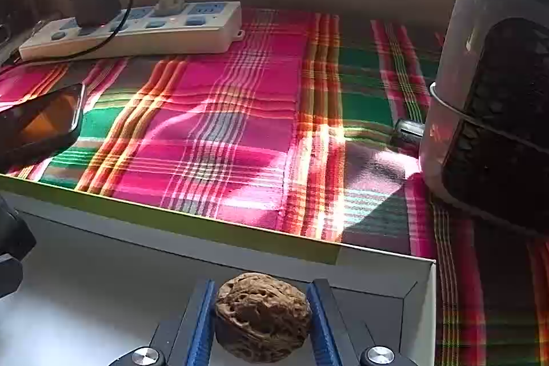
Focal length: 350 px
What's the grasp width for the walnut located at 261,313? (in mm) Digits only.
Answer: 29
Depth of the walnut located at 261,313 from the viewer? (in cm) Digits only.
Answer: 9.9
